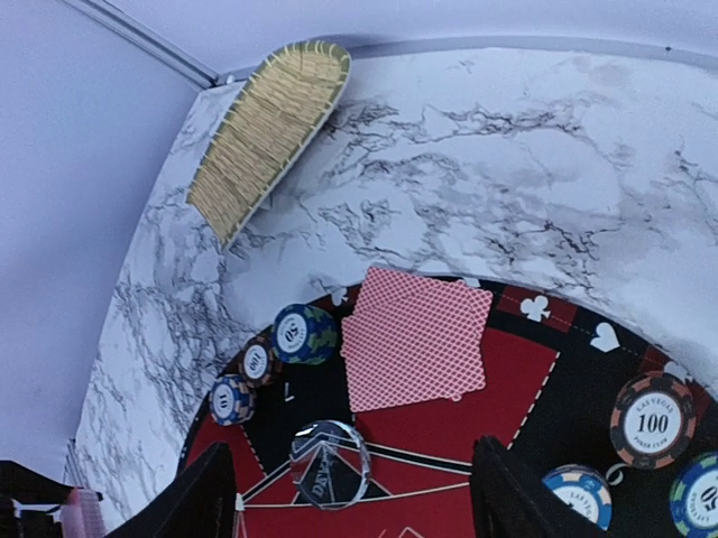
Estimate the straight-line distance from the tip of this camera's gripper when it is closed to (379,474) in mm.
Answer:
137

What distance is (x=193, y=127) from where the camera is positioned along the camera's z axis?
1.761ft

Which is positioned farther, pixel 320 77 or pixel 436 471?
pixel 320 77

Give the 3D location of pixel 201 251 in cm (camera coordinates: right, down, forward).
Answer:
(-16.2, -1.6, 40.4)

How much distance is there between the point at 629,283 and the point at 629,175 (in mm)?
61

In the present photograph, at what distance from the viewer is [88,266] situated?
54.3 centimetres

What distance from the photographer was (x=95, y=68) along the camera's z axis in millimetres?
460

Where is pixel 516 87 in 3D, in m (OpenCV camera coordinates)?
(0.115, -0.123, 0.231)

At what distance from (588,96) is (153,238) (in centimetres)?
53.2

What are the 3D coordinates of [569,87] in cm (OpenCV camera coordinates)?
(14.3, -11.6, 20.7)

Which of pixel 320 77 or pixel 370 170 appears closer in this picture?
pixel 370 170

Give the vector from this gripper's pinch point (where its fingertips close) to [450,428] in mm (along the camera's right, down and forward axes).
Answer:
(54, 37, 100)

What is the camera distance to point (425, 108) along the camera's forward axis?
0.27 meters

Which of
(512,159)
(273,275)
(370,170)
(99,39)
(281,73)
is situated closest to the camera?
(512,159)

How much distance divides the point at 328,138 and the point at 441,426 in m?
0.25

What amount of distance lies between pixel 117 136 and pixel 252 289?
16.24 inches

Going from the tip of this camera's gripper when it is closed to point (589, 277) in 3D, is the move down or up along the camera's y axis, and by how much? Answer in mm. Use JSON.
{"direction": "up", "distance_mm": 46}

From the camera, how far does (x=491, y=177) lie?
8.89 inches

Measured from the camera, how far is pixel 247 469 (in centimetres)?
27.1

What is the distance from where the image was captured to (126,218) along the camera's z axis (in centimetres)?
56.9

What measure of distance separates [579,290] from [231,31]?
1.599 feet

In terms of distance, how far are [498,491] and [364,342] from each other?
0.561 ft

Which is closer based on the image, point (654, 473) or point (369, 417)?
point (654, 473)

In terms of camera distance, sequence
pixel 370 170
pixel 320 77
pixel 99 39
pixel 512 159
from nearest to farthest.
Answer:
pixel 512 159
pixel 370 170
pixel 320 77
pixel 99 39

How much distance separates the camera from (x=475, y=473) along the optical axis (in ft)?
0.30

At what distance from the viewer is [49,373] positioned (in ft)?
1.73

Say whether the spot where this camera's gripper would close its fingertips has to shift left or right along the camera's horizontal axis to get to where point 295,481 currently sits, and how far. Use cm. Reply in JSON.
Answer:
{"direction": "left", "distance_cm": 3.8}
